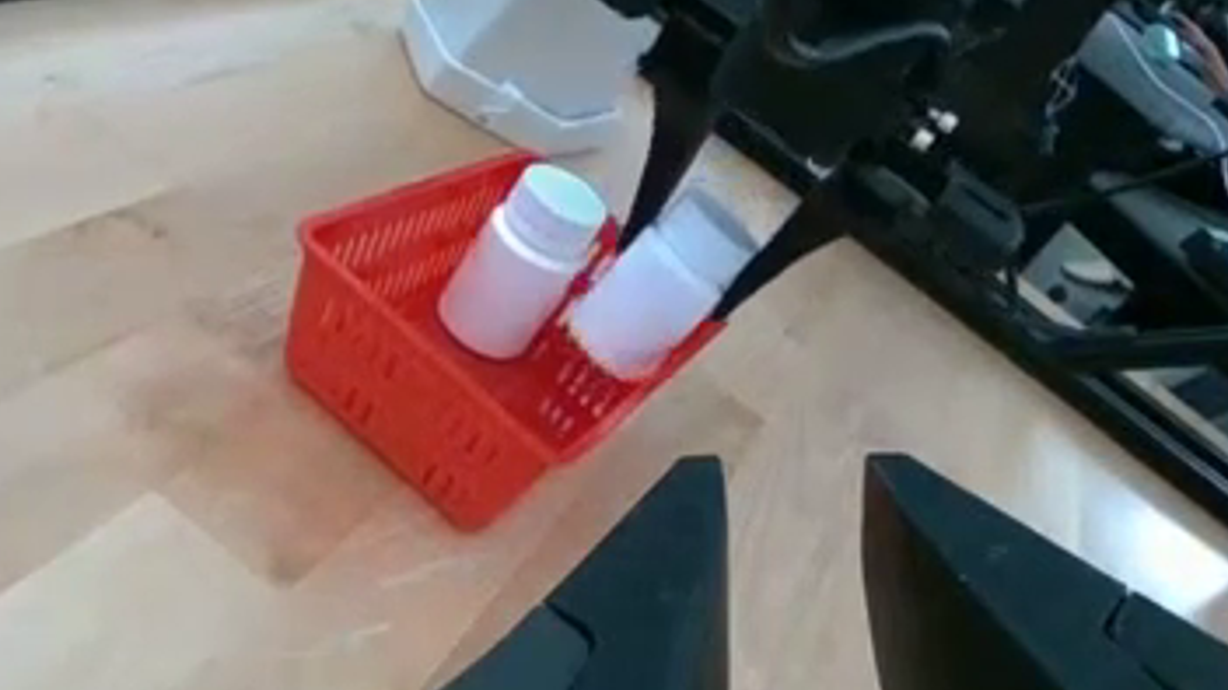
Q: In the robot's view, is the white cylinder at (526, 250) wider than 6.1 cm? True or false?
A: false
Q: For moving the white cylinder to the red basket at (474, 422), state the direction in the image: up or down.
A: down
